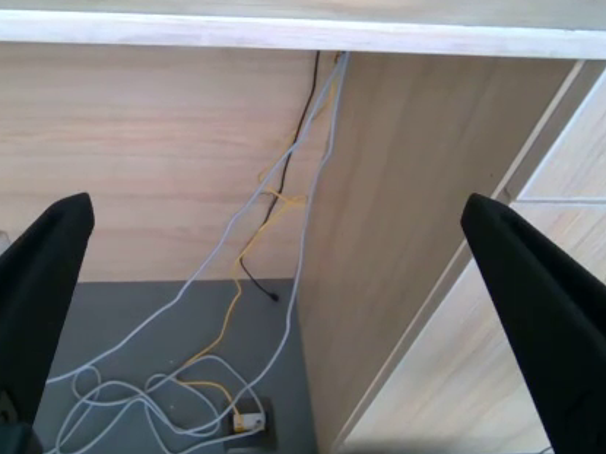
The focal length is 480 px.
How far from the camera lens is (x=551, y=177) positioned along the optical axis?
40.5 cm

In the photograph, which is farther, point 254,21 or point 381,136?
point 381,136

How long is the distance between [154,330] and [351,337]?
22.29 inches

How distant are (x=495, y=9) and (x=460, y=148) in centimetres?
21.2

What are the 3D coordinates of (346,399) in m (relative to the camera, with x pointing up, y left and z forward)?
(-0.302, -0.075, 0.873)

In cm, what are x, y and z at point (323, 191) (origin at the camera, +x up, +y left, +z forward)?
(7.2, -4.0, 101.4)

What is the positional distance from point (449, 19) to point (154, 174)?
817 millimetres

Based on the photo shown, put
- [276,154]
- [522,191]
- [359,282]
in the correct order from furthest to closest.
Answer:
[276,154], [359,282], [522,191]

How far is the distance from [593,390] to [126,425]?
1.133m

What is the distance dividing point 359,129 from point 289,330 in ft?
2.038

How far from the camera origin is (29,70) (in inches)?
31.33

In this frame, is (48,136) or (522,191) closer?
(522,191)

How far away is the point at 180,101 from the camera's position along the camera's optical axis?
88.2 centimetres

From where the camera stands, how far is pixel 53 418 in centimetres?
103.4

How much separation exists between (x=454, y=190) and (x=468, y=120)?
7.0 centimetres

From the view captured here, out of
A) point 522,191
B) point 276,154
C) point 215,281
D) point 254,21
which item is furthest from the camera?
point 215,281

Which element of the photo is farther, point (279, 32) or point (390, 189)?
point (390, 189)

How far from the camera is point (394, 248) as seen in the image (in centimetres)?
67.0

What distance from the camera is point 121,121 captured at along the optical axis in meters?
0.898

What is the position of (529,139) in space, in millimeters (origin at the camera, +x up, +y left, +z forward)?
(68, -174, 403)

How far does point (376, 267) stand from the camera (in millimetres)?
731

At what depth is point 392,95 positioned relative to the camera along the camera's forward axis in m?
0.676

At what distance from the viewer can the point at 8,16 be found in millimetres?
220
